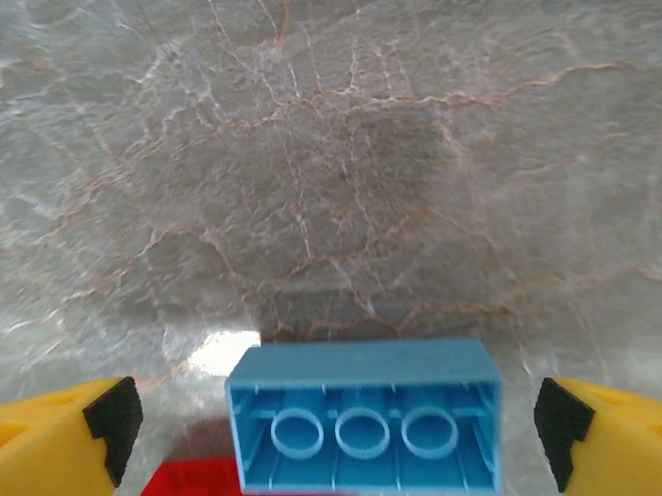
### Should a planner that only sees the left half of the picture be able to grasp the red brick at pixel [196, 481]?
Yes

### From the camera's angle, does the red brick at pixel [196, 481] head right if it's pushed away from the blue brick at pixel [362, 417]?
No

